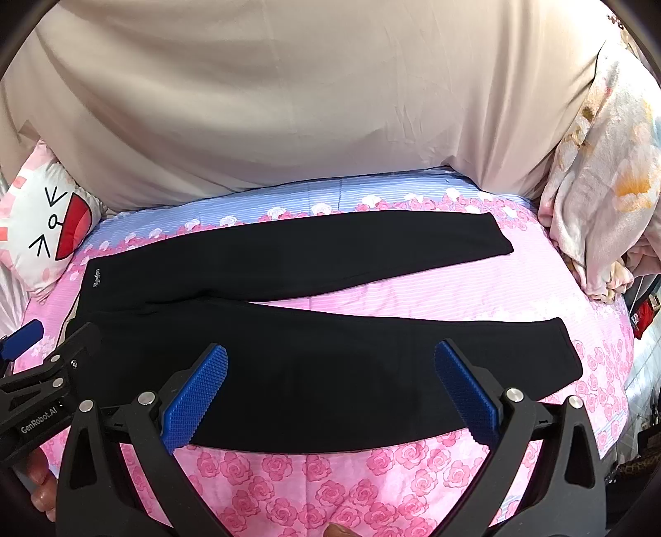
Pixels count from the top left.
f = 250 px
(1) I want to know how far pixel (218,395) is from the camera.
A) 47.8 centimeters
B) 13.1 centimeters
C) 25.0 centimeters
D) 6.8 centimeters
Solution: C
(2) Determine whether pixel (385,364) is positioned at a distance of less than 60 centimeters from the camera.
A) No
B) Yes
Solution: B
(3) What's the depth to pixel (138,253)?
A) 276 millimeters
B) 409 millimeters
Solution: B
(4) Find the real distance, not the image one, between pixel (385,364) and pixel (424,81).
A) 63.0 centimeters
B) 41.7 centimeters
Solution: B
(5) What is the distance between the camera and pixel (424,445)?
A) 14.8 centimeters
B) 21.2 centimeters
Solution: B
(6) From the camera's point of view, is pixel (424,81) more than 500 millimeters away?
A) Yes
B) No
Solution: B
